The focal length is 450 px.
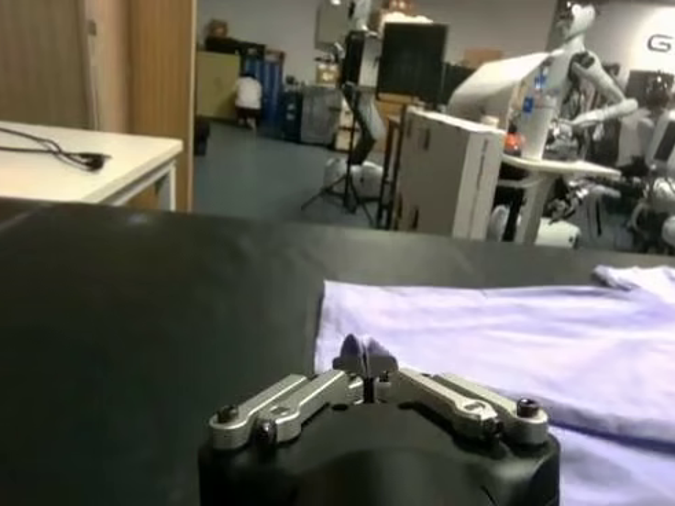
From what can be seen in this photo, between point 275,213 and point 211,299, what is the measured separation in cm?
295.6

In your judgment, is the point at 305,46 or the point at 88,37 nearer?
the point at 88,37

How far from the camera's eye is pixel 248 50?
7.281 m

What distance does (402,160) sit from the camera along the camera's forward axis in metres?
1.918

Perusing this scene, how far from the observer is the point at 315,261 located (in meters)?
0.496

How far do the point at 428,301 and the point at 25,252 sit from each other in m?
0.392

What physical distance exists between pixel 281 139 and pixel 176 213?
20.272ft

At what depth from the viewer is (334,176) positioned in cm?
400.8

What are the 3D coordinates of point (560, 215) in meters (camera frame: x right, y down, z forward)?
(1.087, -0.184, 2.178)

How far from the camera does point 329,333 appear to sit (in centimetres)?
35.8

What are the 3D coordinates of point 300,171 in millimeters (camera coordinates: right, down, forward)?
(-385, -851, 4731)

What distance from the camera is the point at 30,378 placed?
0.925 feet

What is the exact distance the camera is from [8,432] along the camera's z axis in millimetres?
242

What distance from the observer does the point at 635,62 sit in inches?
246.83

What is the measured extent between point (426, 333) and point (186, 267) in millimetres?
243

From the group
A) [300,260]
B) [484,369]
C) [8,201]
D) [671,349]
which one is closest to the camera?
[484,369]

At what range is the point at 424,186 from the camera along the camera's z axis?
163.2 centimetres

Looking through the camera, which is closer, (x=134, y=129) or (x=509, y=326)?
(x=509, y=326)

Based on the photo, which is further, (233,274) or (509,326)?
(233,274)

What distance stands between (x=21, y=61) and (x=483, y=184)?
1685mm

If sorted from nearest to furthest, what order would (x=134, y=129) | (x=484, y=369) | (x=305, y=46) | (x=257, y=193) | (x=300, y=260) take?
(x=484, y=369), (x=300, y=260), (x=134, y=129), (x=257, y=193), (x=305, y=46)

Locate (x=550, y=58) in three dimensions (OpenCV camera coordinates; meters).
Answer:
(1.167, -1.063, 2.439)

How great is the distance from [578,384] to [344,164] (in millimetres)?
3739
